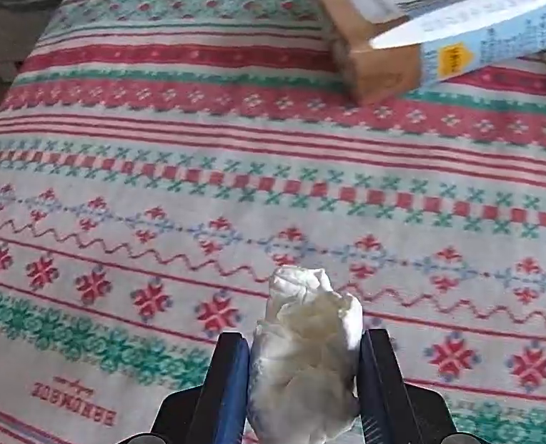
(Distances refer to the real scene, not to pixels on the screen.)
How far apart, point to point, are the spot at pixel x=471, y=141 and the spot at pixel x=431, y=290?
63 mm
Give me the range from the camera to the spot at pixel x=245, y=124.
212 mm
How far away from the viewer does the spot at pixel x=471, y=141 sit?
186 mm
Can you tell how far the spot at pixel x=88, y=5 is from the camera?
275 mm
